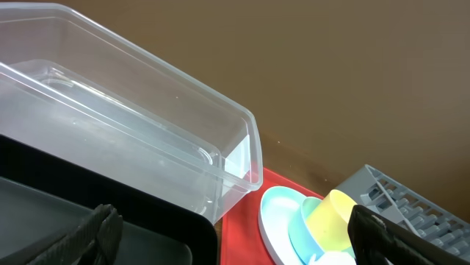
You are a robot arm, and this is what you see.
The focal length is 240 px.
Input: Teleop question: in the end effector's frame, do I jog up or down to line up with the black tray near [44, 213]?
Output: down
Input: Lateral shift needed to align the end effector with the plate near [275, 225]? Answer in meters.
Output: 0.058 metres to the right
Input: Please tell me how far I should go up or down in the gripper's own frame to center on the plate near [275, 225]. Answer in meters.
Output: 0.194 metres down
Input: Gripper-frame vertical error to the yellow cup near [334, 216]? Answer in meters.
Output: 0.164 metres down
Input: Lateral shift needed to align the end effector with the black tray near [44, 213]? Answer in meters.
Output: 0.169 metres to the left
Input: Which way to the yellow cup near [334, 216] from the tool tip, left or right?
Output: right
